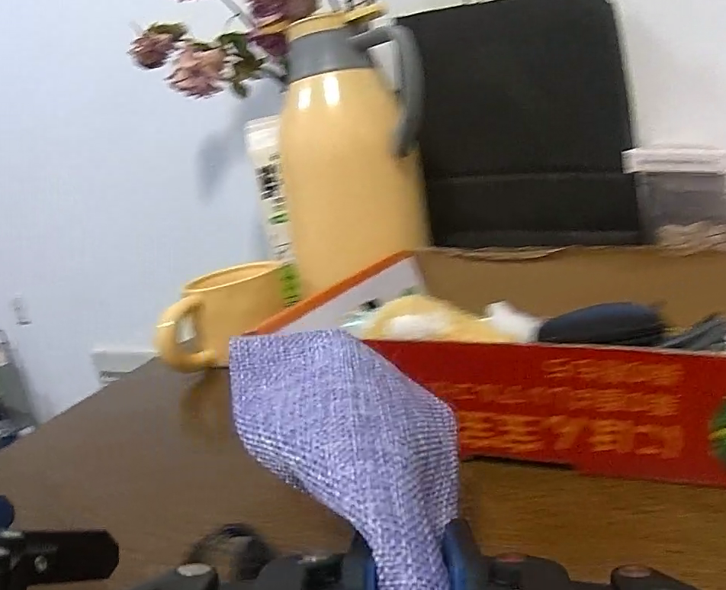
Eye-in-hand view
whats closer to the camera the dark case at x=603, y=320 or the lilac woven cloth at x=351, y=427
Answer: The lilac woven cloth is closer to the camera.
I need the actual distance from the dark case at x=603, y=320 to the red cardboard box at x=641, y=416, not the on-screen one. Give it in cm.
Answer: That's roughly 5.4 centimetres.
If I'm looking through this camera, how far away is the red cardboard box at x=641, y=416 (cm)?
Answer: 22.7 centimetres, roughly.
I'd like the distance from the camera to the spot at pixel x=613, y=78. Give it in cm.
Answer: 48.5 centimetres from the camera.
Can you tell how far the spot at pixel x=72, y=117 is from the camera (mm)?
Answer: 1103 millimetres.
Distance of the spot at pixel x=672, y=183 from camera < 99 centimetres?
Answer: Yes
